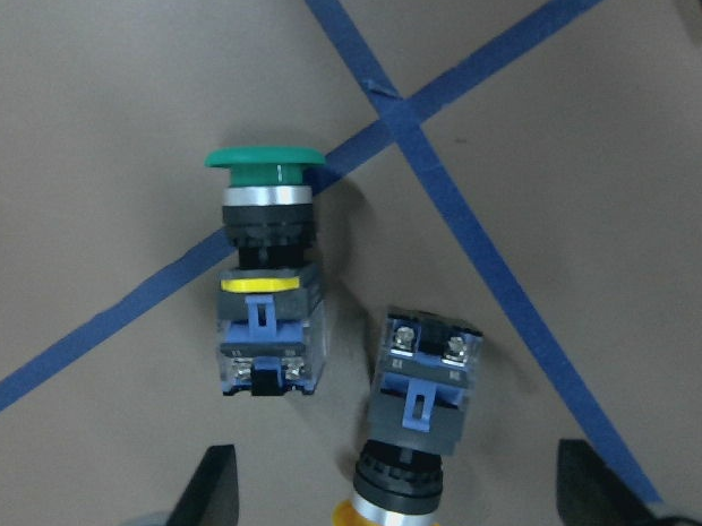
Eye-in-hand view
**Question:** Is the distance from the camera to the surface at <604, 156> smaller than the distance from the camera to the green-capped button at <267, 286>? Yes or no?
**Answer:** No

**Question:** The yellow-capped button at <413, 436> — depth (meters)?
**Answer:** 0.158m.

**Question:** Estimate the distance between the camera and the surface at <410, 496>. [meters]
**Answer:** Estimated at 0.162m.

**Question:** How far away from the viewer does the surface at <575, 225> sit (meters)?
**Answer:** It's 0.184m away.

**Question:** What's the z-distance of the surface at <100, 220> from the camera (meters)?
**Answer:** Roughly 0.199m.

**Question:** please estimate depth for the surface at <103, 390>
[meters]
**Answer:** I'd estimate 0.205m.

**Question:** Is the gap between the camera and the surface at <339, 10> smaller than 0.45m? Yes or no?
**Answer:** Yes

